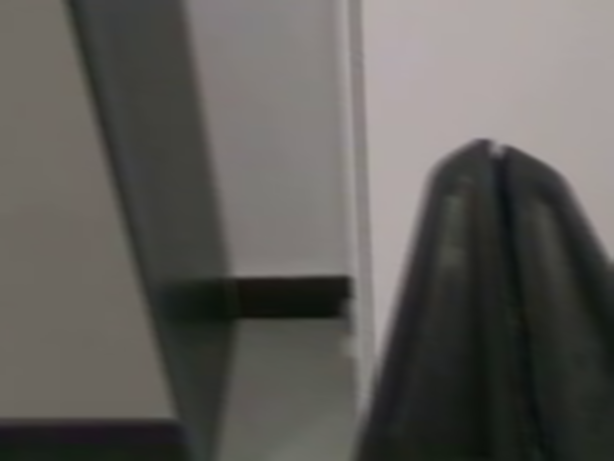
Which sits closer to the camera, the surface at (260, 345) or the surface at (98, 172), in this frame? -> surface at (98, 172)
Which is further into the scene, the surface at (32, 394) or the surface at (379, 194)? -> surface at (32, 394)
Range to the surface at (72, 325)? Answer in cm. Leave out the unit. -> 85.7
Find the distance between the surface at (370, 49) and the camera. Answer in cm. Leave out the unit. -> 64.4
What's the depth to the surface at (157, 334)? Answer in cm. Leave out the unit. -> 86.3
